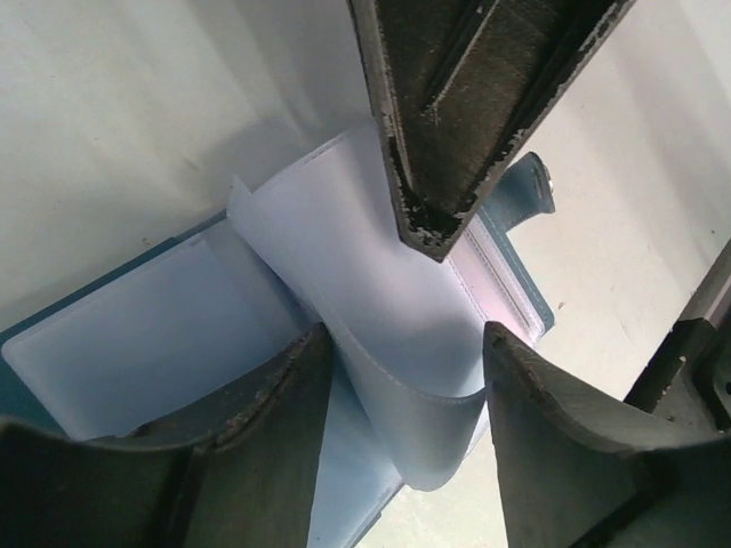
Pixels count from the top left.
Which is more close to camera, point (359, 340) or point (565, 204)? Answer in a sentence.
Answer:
In this photo, of point (359, 340) and point (565, 204), the one closer to the camera is point (359, 340).
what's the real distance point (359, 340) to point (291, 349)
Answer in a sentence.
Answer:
The direct distance between point (359, 340) and point (291, 349) works out to 2.1 centimetres.
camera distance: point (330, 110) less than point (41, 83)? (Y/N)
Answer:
N
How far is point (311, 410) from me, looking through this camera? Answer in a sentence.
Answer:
The range from the camera to point (311, 410) is 12.0 centimetres.
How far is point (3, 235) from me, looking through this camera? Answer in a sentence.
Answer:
Relative to the camera, point (3, 235) sits at a depth of 12.8 centimetres.
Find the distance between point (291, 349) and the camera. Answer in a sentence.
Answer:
Point (291, 349) is at a depth of 12.0 centimetres.
